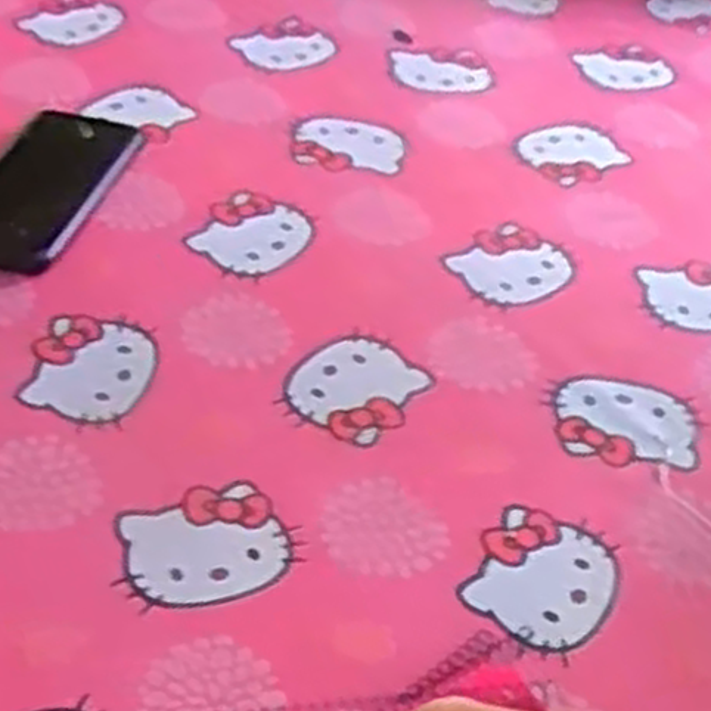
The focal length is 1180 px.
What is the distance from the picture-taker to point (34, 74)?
92.6 cm

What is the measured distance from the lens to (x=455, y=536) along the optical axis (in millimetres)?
588

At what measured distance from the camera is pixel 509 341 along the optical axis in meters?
0.711

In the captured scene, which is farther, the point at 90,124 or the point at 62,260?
the point at 90,124

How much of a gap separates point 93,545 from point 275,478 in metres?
0.098

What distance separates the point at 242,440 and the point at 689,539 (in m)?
0.240

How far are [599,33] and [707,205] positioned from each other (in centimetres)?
25.7

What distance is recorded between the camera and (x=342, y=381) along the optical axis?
0.675 m

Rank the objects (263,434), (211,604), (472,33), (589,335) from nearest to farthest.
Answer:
(211,604) < (263,434) < (589,335) < (472,33)

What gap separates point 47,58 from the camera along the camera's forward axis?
0.943m

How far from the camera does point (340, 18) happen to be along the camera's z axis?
102.4 cm

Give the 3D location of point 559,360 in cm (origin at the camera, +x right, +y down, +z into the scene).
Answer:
(12.1, 0.4, 69.8)

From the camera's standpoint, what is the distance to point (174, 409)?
2.145 feet

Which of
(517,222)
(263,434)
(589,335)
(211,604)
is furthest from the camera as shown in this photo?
(517,222)

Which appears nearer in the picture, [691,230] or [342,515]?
[342,515]

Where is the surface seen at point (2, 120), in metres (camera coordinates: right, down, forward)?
(-0.246, -0.160, 0.872)

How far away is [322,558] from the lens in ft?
1.883

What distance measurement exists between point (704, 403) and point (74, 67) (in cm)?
54.2

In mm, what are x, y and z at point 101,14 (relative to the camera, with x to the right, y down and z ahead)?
(-200, -267, 1000)

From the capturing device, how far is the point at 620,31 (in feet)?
3.428

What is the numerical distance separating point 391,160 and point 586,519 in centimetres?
35.4

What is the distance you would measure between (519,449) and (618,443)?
0.057 m

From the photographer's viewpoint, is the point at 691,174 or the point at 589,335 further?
the point at 691,174
